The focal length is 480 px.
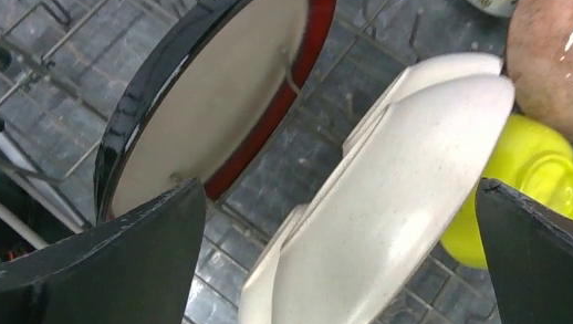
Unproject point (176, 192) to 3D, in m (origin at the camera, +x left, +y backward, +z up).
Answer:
(0.029, -0.133, -0.008)

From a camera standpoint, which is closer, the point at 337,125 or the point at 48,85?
the point at 337,125

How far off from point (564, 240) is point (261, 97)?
0.903 ft

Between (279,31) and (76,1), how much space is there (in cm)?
27.5

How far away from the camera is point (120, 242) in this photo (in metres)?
0.100

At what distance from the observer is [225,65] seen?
0.275m

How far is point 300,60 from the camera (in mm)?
343

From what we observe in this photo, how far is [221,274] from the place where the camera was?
40.0 cm

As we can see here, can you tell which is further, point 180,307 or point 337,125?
point 337,125

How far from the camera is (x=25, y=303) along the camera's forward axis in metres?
0.072

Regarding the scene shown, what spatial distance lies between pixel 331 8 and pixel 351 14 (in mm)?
149

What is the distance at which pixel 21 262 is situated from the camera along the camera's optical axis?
0.089m

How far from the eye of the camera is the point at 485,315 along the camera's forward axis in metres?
0.369

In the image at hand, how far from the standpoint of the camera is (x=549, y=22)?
29.0cm

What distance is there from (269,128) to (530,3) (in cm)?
21.1

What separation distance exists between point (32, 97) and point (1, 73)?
0.037 meters

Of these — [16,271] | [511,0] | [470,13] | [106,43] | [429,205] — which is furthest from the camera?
[106,43]

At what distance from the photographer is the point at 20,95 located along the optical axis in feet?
1.496

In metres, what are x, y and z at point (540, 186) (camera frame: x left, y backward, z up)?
(-0.156, -0.279, -0.015)

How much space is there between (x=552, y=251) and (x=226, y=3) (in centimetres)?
16.4

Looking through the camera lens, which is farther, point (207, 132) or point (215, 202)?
point (215, 202)

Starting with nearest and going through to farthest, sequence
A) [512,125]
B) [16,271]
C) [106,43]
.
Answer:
[16,271], [512,125], [106,43]

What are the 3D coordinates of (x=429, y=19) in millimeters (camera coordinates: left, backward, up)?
(-136, -434, 135)
